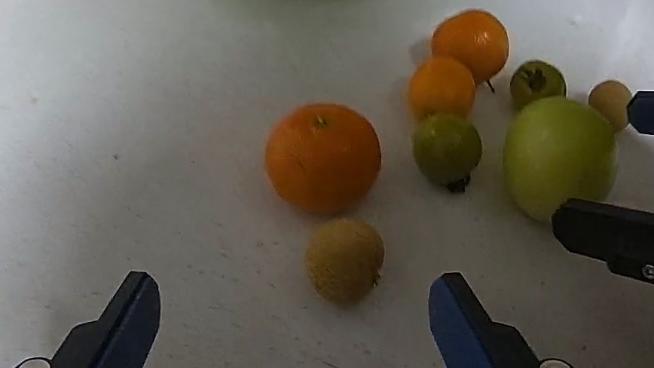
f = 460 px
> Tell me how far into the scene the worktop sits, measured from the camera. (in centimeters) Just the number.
21.6
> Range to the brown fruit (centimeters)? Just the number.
13.8
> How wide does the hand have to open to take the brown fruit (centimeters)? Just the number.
2.4
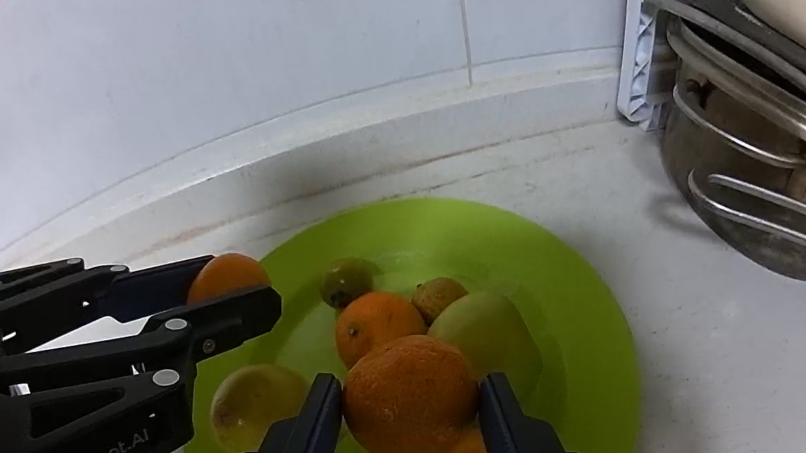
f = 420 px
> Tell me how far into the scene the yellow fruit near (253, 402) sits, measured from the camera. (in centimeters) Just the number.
14.7
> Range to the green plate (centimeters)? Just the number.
18.3
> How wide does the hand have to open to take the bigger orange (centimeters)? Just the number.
3.8
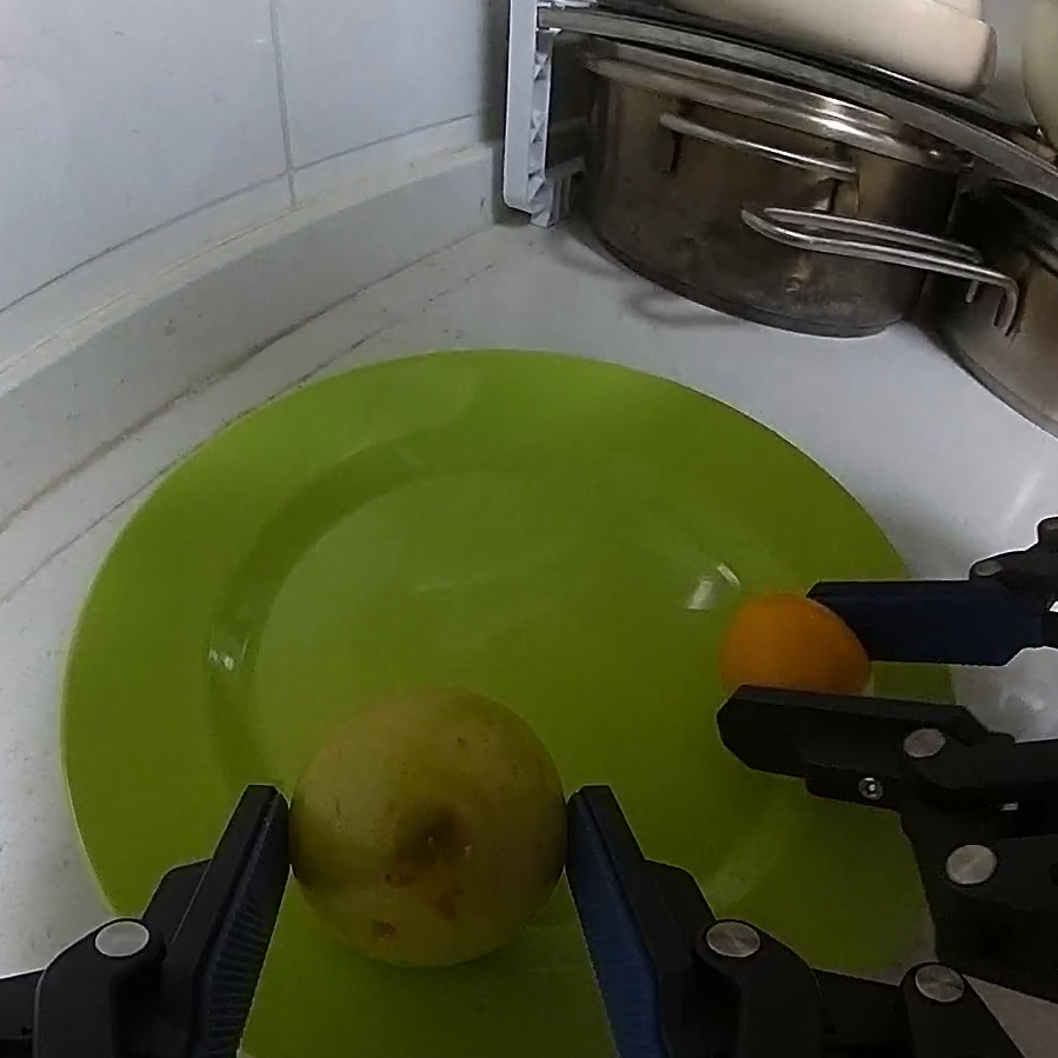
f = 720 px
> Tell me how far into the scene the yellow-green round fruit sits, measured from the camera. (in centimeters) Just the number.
9.8
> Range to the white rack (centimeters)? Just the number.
26.1
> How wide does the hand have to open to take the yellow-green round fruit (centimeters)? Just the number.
4.3
